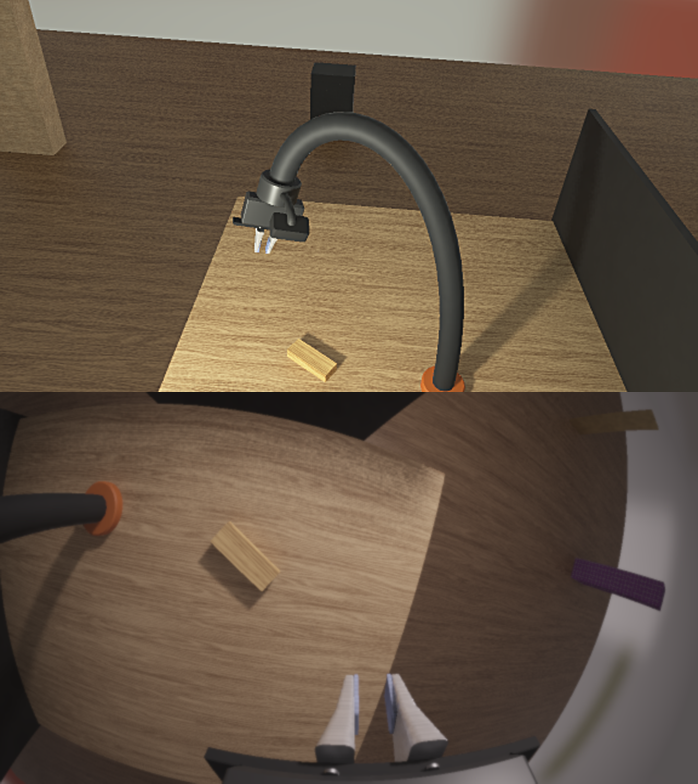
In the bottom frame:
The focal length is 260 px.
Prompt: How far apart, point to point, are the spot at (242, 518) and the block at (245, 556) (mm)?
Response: 58 millimetres

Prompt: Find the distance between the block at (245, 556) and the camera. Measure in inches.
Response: 13.8 inches

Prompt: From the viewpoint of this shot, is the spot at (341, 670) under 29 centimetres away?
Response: no

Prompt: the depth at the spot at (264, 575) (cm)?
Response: 36.5 centimetres

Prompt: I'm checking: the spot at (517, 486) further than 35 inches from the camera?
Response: yes

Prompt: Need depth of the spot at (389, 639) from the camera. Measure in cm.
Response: 47.6 centimetres

